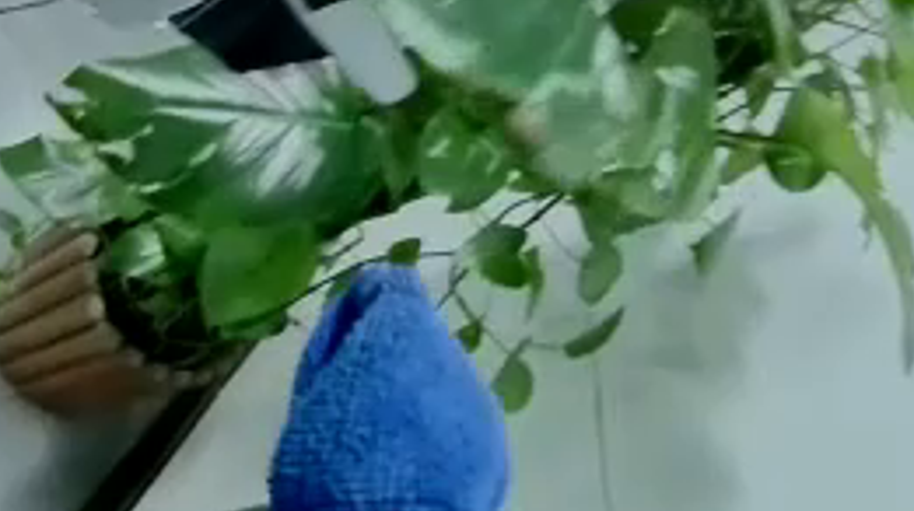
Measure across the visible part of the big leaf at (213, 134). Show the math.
Actual span ≈ 24.2 cm
Edge pixels: (82, 134), (369, 134)
Apparent span = 369 - 82 = 287 px
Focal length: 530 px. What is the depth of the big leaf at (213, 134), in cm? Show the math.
Depth = focal length * actual span / apparent span = 530 * 24.2 / 287 = 44.7 cm
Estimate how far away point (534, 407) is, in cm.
64.4
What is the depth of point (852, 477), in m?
0.343
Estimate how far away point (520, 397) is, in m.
0.532
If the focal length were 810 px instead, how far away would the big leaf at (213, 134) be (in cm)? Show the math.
Depth = focal length * actual span / apparent span = 810 * 24.2 / 287 = 68.3 cm
